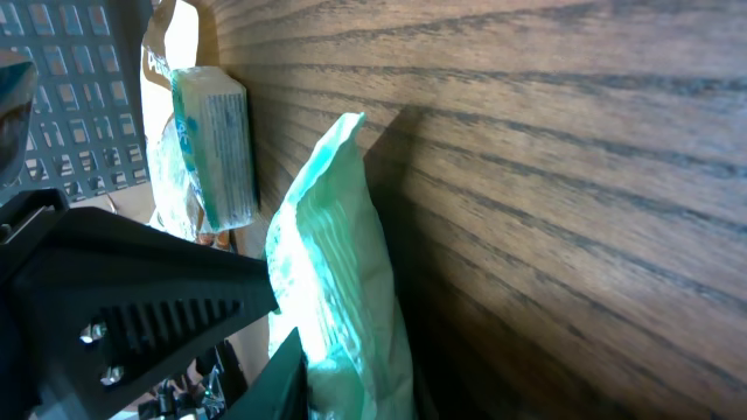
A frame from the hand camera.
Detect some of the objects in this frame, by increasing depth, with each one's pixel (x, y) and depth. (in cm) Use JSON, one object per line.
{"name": "clear plastic bag", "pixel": [177, 208], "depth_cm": 29.1}
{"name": "gray plastic basket", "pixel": [86, 139], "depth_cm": 43.5}

